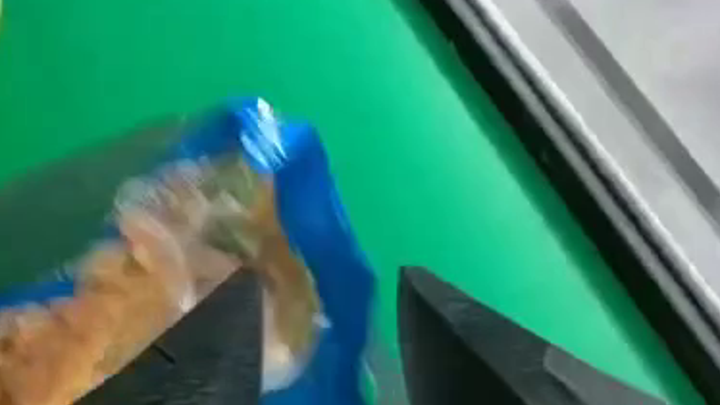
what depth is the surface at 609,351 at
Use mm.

274mm

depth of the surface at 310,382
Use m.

0.141m

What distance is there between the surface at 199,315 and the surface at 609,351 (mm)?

232mm

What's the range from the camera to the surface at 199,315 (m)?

0.083m

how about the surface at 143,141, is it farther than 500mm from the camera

No

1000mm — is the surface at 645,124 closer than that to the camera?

No

